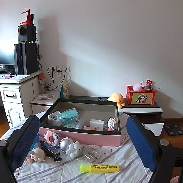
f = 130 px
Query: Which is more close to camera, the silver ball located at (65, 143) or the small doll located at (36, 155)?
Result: The small doll.
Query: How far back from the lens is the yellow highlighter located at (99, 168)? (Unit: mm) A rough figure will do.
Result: Approx. 269 mm.
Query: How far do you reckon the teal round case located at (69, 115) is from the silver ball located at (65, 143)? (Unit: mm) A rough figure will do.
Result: Approx. 117 mm.
